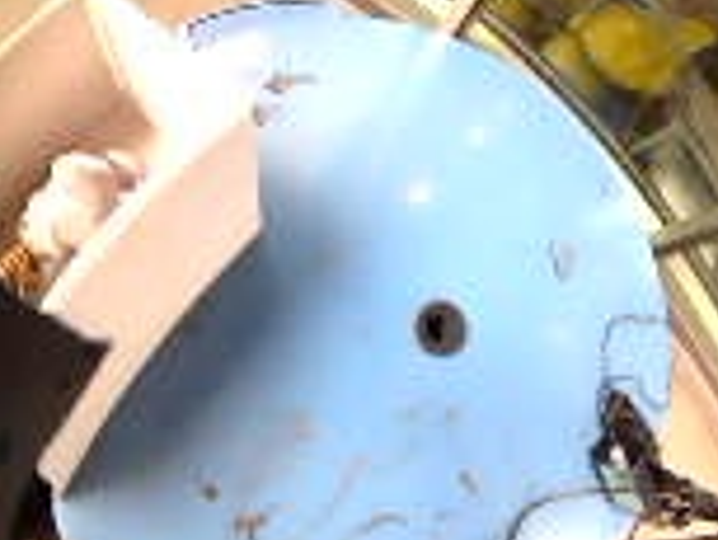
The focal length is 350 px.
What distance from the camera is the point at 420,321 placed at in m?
0.417

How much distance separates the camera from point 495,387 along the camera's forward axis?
0.405 meters

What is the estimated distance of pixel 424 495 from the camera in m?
0.356

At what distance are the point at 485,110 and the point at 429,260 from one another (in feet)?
0.955

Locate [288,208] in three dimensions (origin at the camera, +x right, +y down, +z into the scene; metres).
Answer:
(-0.087, -0.075, 0.447)

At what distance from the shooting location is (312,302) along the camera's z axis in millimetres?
415

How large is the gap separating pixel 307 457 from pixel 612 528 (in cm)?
47.6

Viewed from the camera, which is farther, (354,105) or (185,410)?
(354,105)

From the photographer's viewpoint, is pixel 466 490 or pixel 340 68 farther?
pixel 340 68

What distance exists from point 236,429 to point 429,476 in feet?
0.737

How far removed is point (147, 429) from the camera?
1.135ft

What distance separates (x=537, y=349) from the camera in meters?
0.426

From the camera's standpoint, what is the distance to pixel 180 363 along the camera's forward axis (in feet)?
1.235

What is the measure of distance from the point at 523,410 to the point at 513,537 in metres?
0.178

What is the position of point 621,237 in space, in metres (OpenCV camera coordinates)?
(0.446, -0.075, 0.508)

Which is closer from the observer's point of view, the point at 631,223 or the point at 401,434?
the point at 401,434

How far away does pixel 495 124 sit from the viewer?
532mm

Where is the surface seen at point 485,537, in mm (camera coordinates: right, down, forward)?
(144, 339, 347)

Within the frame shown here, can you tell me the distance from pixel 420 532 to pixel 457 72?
68.8 cm

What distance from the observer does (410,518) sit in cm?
34.5

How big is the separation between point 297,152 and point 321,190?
64 millimetres
